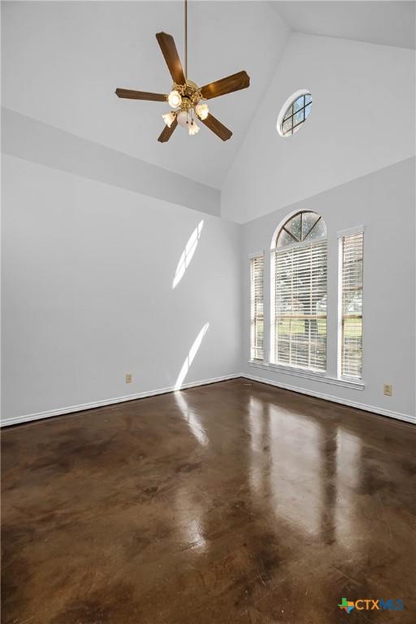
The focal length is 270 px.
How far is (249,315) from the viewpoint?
5.17 m

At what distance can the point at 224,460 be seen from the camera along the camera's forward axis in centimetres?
233

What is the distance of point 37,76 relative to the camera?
3381 millimetres

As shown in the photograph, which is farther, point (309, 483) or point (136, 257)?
point (136, 257)

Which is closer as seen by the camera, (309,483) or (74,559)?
(74,559)

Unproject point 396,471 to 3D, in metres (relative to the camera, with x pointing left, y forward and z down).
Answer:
(-1.49, 2.15, 1.26)

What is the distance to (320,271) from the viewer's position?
3.94m

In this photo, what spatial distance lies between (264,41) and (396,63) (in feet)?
6.48

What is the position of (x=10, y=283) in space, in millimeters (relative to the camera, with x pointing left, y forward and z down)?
(2231, 3086, -317)

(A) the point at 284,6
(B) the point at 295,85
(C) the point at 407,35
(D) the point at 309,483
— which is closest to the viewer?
(D) the point at 309,483

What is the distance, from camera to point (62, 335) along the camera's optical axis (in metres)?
3.41

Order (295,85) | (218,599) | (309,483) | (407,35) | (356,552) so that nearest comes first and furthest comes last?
(218,599), (356,552), (309,483), (407,35), (295,85)

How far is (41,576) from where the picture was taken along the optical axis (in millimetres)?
1312

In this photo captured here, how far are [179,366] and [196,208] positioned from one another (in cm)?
314

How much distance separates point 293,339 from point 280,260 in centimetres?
133

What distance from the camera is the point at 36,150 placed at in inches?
148

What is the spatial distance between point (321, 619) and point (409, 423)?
2.61 meters

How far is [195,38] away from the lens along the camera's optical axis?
362 centimetres

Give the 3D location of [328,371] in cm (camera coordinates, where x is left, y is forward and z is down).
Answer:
(-168, 380, 83)

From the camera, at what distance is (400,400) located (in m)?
3.12

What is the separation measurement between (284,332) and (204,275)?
169 centimetres

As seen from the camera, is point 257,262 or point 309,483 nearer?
point 309,483

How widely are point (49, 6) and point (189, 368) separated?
4.81 meters
